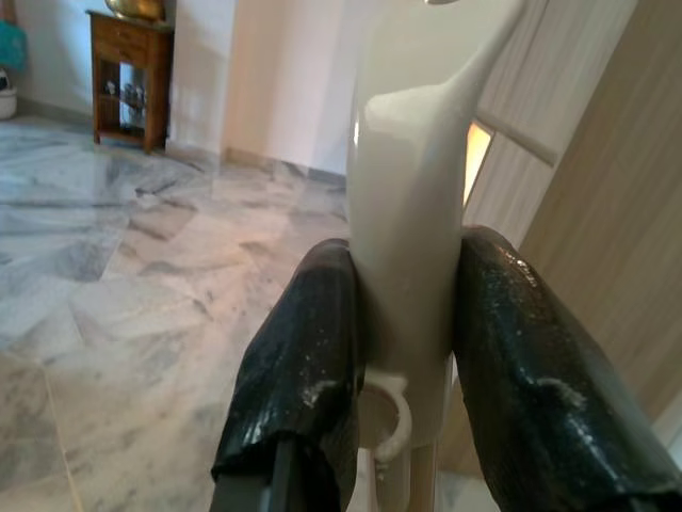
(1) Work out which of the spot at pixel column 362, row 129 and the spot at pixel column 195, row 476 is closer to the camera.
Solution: The spot at pixel column 362, row 129.
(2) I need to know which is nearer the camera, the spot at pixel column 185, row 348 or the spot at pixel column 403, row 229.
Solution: The spot at pixel column 403, row 229.
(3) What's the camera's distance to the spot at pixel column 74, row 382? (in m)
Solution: 1.038 m.
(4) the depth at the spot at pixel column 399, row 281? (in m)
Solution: 0.074 m.
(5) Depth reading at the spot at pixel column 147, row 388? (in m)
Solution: 1.071 m.
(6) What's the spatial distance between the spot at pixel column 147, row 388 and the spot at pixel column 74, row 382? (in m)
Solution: 0.168 m.
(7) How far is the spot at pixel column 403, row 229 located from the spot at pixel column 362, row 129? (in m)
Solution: 0.017 m.
